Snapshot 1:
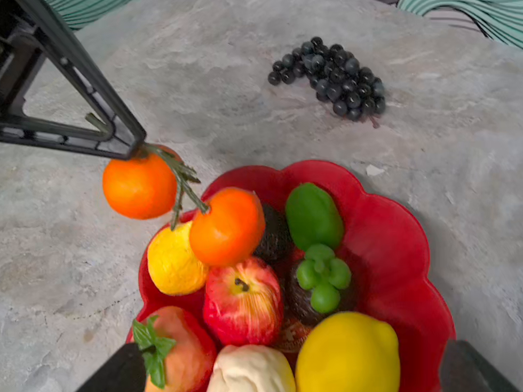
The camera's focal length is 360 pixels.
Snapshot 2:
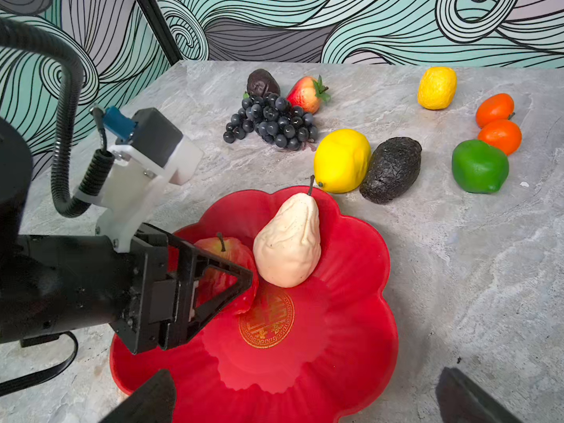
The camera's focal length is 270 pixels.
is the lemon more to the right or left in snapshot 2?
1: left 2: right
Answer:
2
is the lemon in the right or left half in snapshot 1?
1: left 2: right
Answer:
2
